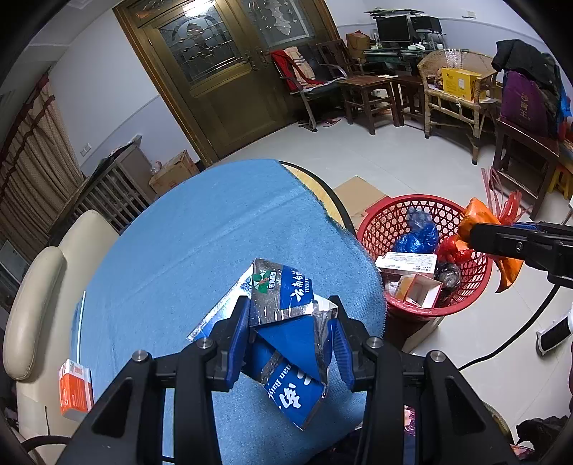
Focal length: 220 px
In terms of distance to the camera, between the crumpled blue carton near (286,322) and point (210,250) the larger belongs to point (210,250).
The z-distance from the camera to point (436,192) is 1047 millimeters.
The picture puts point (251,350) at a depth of 115 millimeters.
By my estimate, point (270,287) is 125 millimeters from the camera.
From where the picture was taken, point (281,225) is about 369 millimeters away.
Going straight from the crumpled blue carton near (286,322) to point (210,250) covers 322 millimeters.
